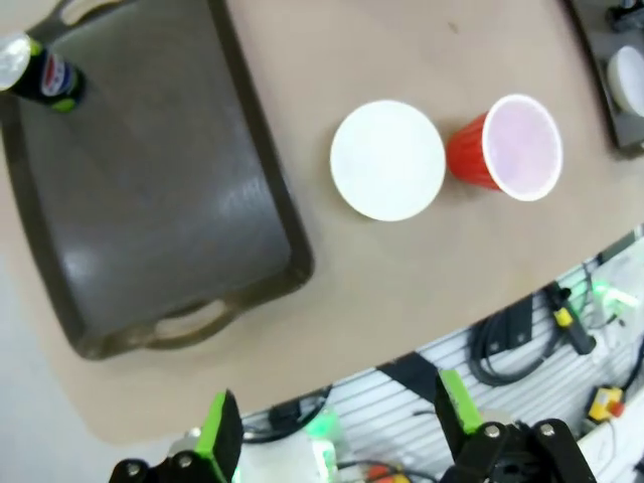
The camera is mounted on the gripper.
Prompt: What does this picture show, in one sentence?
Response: It shows a robot gripper's view of a tan table with a dark tray, a soda can, a white round dish and a red cup.

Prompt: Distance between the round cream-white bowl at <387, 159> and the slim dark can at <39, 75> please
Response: roughly 0.328 meters

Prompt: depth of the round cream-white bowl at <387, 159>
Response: I'd estimate 0.314 meters.

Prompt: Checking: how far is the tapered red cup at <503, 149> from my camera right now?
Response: It's 0.328 meters away.

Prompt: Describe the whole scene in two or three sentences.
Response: A tan tabletop seen from above holds a large dark tray with a Pepsi can at its corner, a round white dish and a red cup with a pale inside. Part of another dark tray with a white item on it shows at the upper right. Below the table edge are cables and some equipment with green lights, and two black and green gripper fingers reach in from the bottom.

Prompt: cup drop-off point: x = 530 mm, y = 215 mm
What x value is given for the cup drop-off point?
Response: The x value given for the cup drop-off point is 530 mm.

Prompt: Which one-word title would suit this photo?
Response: Tabletop

